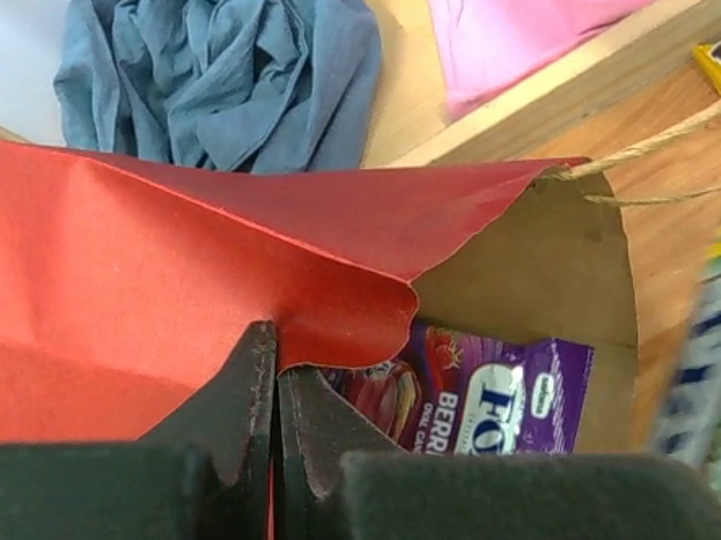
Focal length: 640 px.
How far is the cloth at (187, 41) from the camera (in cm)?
48.1
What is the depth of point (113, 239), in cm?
16.0
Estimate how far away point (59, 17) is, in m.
0.536
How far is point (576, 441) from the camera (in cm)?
33.0
